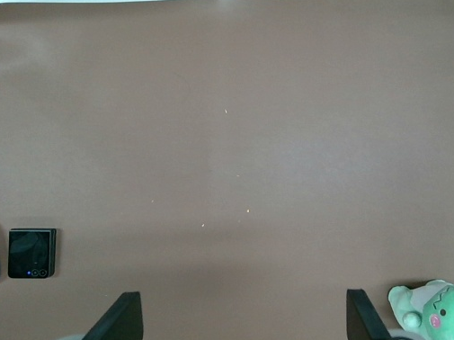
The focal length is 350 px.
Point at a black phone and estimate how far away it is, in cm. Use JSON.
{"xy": [32, 246], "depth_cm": 58.7}
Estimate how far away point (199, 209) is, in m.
0.604
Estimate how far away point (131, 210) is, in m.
0.604
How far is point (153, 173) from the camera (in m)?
0.607
